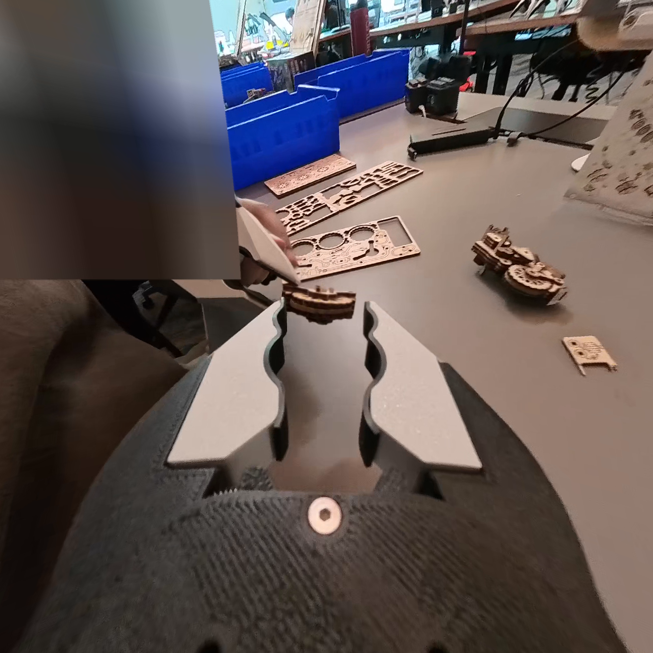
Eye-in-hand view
camera depth of the wheel near (318, 303): 5.6 inches
camera depth of the grey table near (459, 335): 9.2 inches
camera depth of the spot at pixel (415, 382): 3.3 inches
camera depth of the partly built wooden model near (517, 268): 9.5 inches
camera depth of the spot at pixel (619, 3): 10.8 inches
camera depth of the spot at pixel (581, 405): 7.1 inches
depth at the spot at pixel (439, 178): 17.0 inches
closer: the spot at pixel (333, 442) or the spot at pixel (564, 32): the spot at pixel (333, 442)
